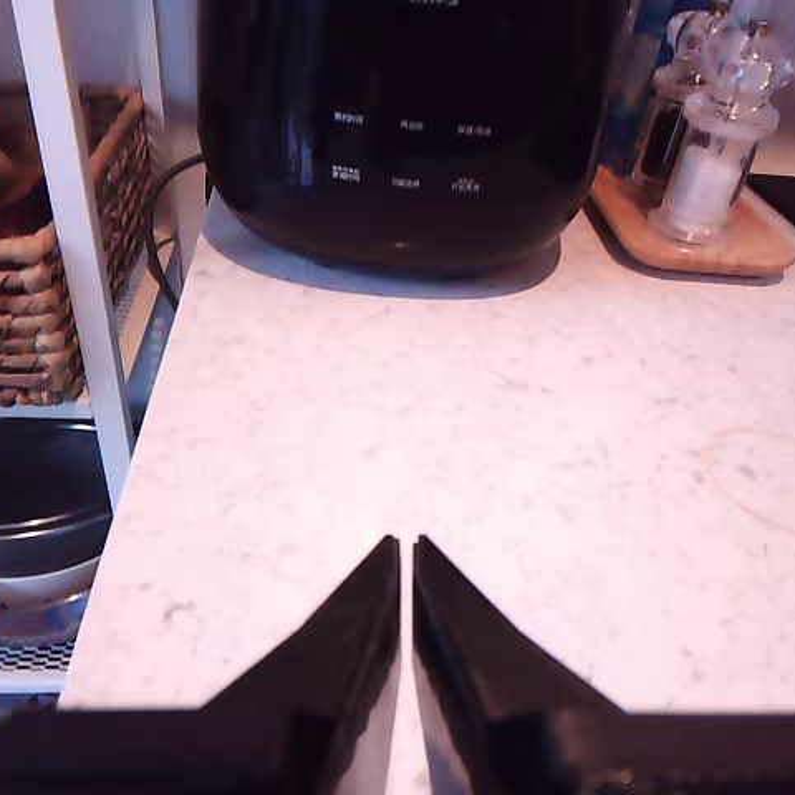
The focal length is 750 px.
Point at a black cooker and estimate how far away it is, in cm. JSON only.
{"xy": [409, 116], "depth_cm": 36.6}
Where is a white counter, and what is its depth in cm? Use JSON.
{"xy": [517, 462], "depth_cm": 33.1}
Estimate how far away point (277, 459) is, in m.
0.318
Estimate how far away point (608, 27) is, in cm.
37.2
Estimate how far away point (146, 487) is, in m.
0.299
